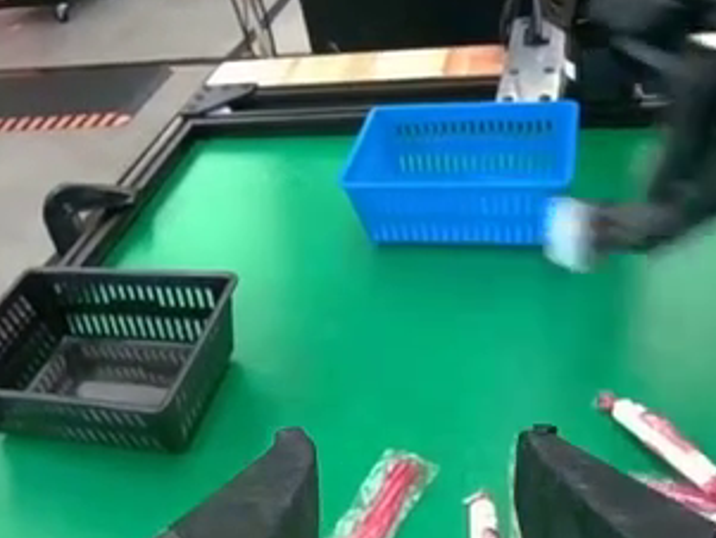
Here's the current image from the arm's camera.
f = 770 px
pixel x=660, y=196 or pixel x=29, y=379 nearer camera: pixel x=660, y=196
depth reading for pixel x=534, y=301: 18.8 in
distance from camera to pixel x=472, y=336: 18.2 in
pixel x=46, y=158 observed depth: 110.6 in
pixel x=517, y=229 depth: 20.2 in
